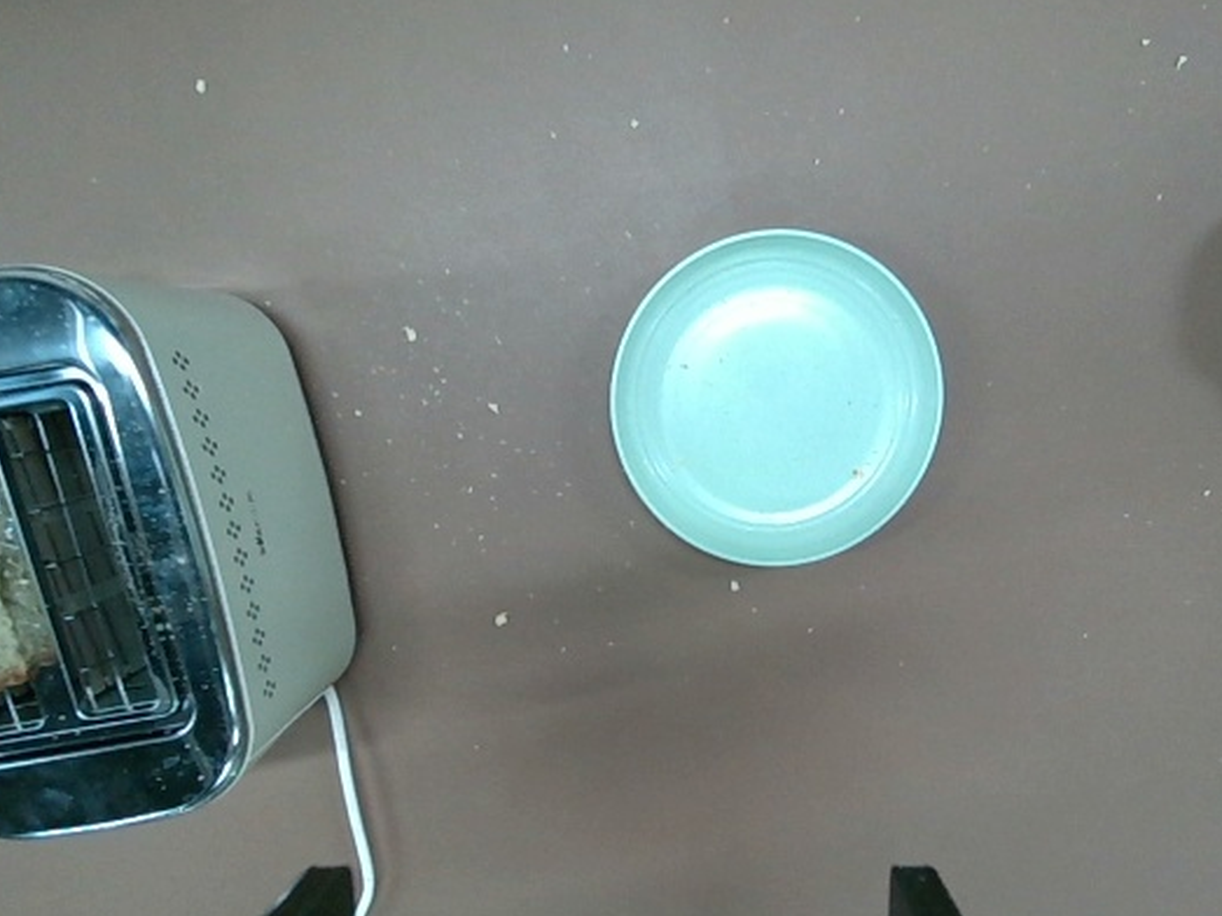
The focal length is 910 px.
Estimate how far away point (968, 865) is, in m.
0.634
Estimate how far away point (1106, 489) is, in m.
0.584
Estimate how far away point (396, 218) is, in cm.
53.5
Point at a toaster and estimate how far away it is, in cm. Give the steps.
Pixel: (127, 421)
Opposite edges: (141, 283), (141, 819)
Size in the image = 819 − 283 = 536 px
Real size ≈ 24.4 cm
Depth = focal length × real size ÷ size in the image = 910 × 24.4 ÷ 536 = 41.4 cm
